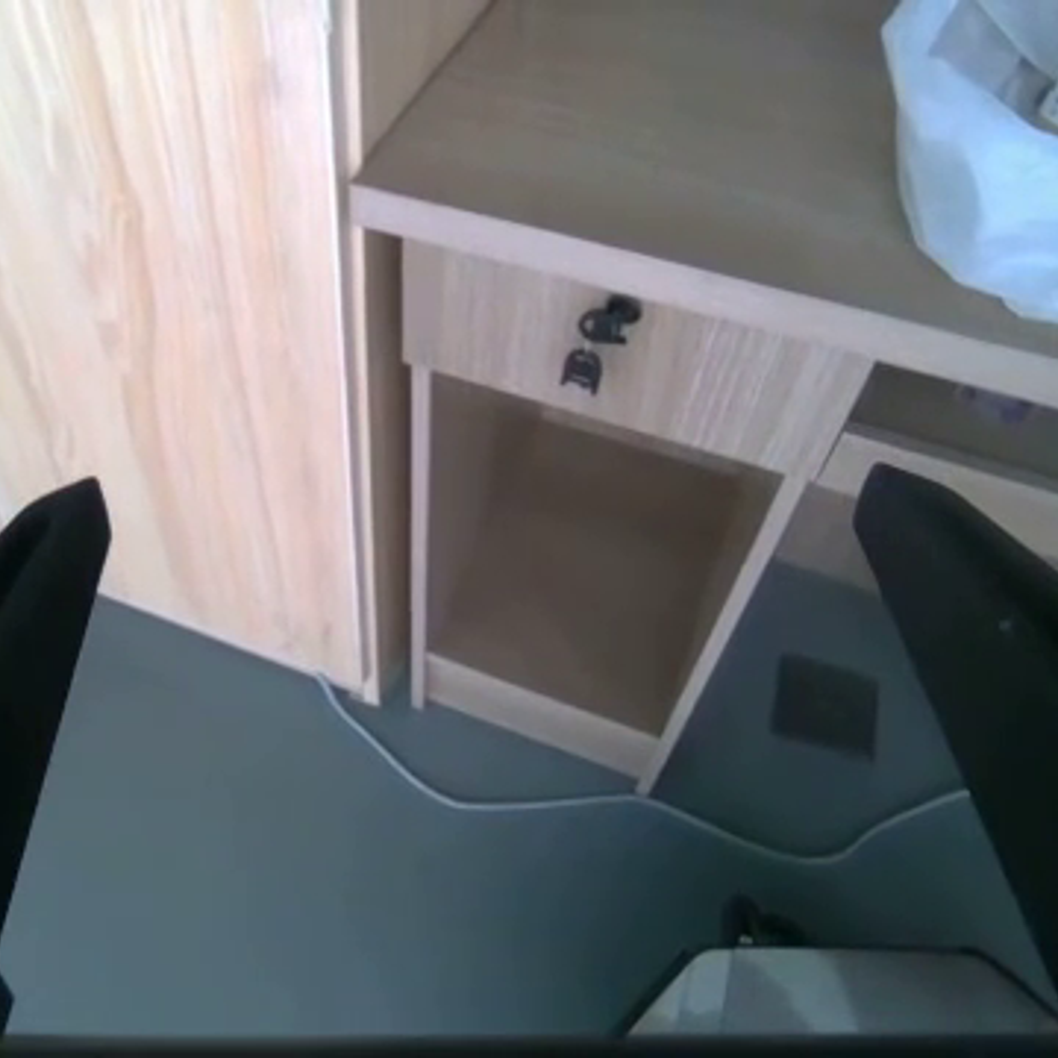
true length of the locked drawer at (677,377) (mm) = 287
